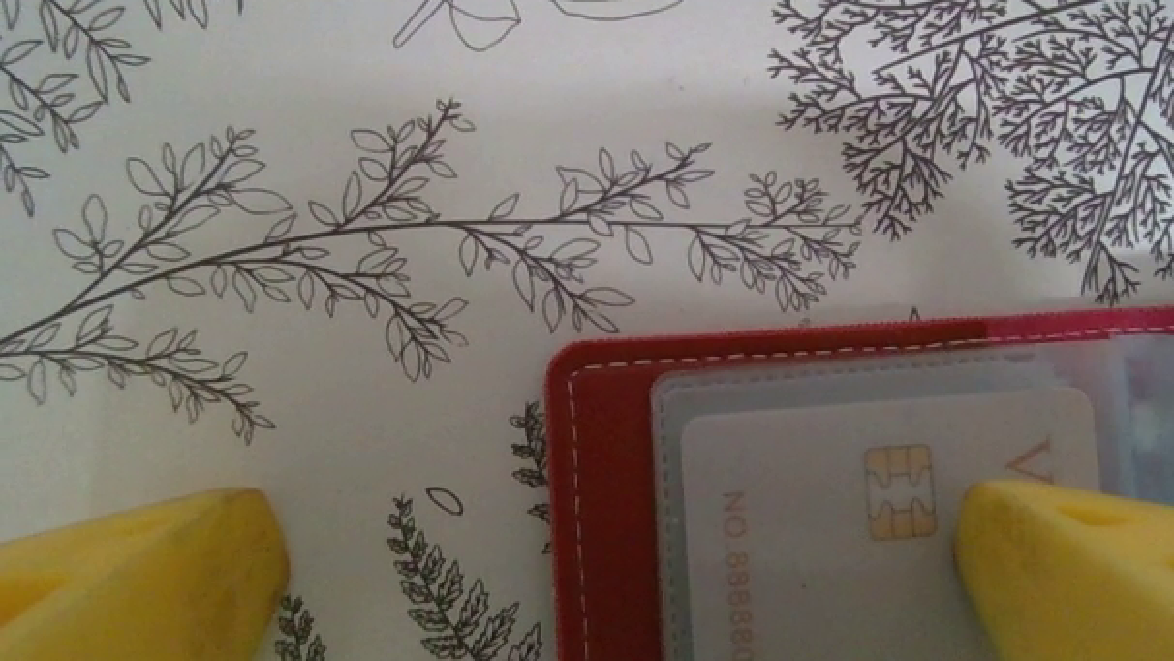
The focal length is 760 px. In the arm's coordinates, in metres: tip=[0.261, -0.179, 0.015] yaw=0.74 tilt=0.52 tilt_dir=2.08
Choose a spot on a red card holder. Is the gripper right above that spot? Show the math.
Red card holder: pixel (601, 380)
Spot straight below the gripper: (641, 512)
Error right in the picture ≈ -0.005 m
Error up in the picture ≈ 0.017 m
Picture right, in the arm's axes = (cos(yaw), sin(yaw)) = (cos(0.74), sin(0.74)) = (0.738, 0.674)
Picture up, in the arm's axes = (-sin(yaw), cos(yaw)) = (-0.674, 0.738)
Move = error right × picture right + error up × picture up = -0.005 × (0.738, 0.674) + 0.017 × (-0.674, 0.738) = (-0.015, 0.009) m
Goal = tip + move = (0.261, -0.179) + (-0.015, 0.009) = (0.246, -0.170) m
Length of the move = √((-0.015)² + 0.009²) = 0.017 m
Lined up (within 0.02 m)? 0.017 < 0.02, so yes
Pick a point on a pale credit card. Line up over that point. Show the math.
Pale credit card: pixel (824, 506)
Spot straight below the gripper: (641, 512)
Error right in the picture ≈ 0.022 m
Error up in the picture ≈ 0.000 m
Picture right, in the arm's axes = (cos(yaw), sin(yaw)) = (cos(0.74), sin(0.74)) = (0.738, 0.674)
Picture up, in the arm's axes = (-sin(yaw), cos(yaw)) = (-0.674, 0.738)
Move = error right × picture right + error up × picture up = 0.022 × (0.738, 0.674) + 0.000 × (-0.674, 0.738) = (0.016, 0.015) m
Goal = tip + move = (0.261, -0.179) + (0.016, 0.015) = (0.277, -0.164) m
Length of the move = √(0.016² + 0.015²) = 0.022 m
Lined up to begin with (within 0.02 m)? 0.022 ≥ 0.02, so no
